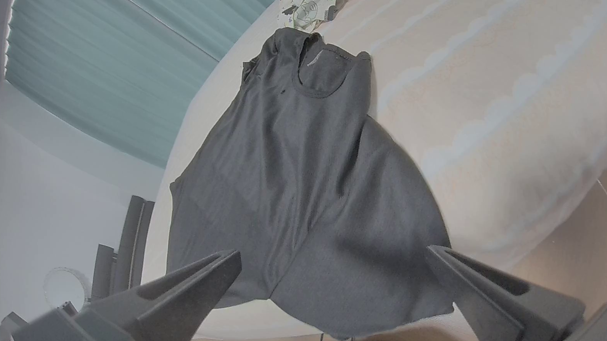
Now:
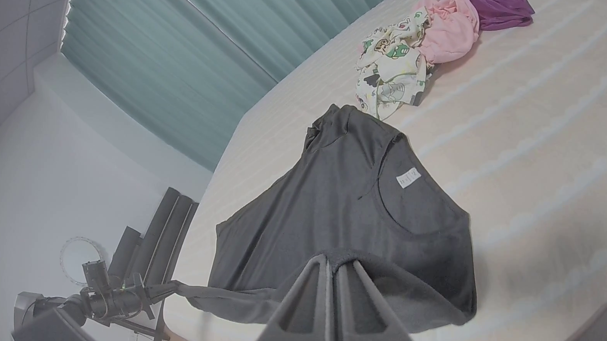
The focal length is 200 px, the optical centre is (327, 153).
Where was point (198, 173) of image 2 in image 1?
[156, 174]
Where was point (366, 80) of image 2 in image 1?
[284, 12]
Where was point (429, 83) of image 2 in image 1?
[341, 0]
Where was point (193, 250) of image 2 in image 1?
[154, 237]
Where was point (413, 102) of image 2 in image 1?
[328, 17]
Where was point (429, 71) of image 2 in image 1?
out of view
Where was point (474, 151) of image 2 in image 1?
[381, 28]
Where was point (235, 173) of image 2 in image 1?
[183, 150]
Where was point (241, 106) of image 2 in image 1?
[189, 95]
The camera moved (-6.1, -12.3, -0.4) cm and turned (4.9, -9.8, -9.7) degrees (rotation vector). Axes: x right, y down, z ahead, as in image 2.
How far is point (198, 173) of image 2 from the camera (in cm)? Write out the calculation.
Same point in image 1: (156, 174)
Lens distortion: too large to triangulate
Depth by eye ~ 238.3 cm
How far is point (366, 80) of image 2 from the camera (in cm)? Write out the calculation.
Same point in image 1: (284, 12)
Lens distortion: too large to triangulate
Depth by eye ~ 41.2 cm
